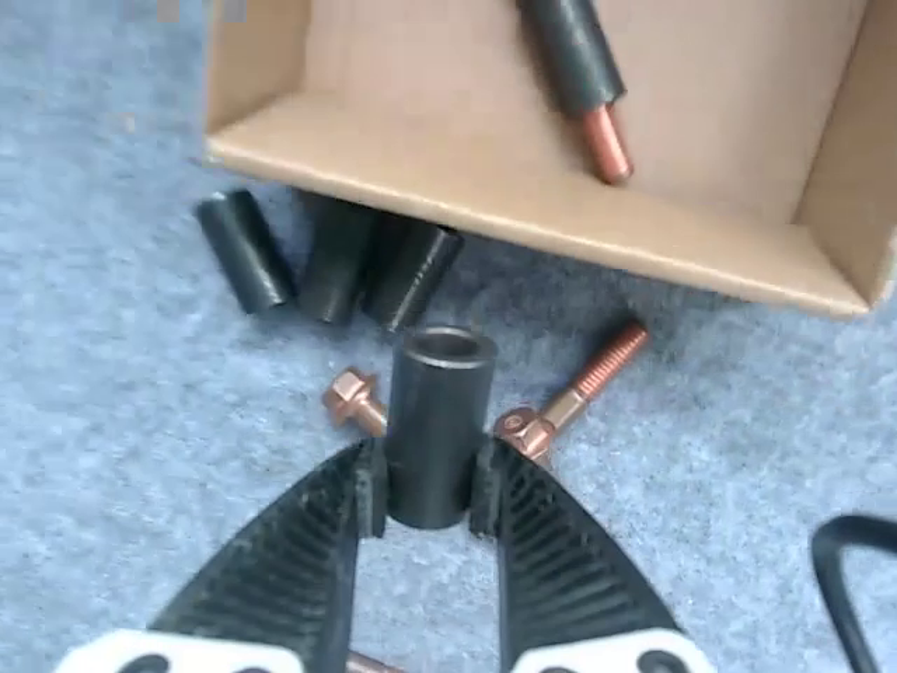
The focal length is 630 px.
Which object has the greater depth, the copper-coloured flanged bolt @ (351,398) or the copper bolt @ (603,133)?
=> copper-coloured flanged bolt
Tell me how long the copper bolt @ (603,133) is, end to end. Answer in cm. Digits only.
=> 2.1
